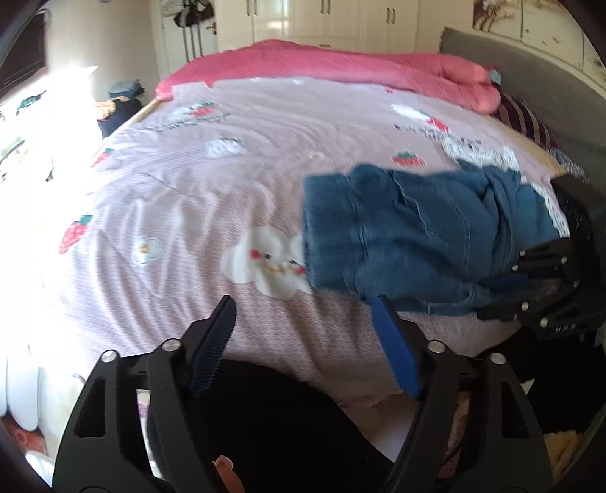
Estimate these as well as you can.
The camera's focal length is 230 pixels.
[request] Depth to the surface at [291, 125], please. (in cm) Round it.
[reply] ~40 centimeters
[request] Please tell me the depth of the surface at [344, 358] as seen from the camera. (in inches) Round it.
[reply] ~6 inches
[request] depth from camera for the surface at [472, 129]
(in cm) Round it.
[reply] ~47 centimeters
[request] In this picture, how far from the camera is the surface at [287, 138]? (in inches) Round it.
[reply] ~14 inches
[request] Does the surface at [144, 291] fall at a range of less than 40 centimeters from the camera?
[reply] Yes
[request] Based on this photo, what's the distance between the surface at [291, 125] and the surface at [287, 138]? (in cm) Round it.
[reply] ~6 centimeters
